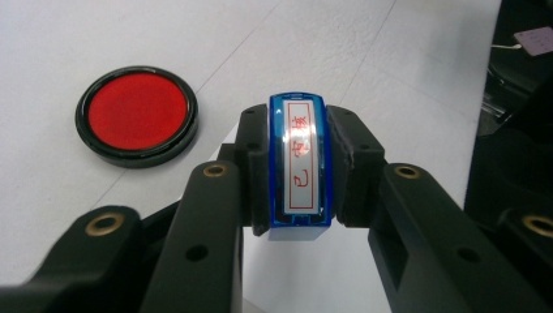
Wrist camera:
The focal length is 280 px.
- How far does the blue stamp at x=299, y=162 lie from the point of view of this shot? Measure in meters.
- Approximately 0.100 meters.
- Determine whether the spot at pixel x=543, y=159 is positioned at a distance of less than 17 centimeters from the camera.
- No.
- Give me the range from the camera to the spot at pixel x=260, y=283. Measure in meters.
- Approximately 0.151 meters.
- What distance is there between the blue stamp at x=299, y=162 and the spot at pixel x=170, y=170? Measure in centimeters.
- Approximately 10.1 centimeters.
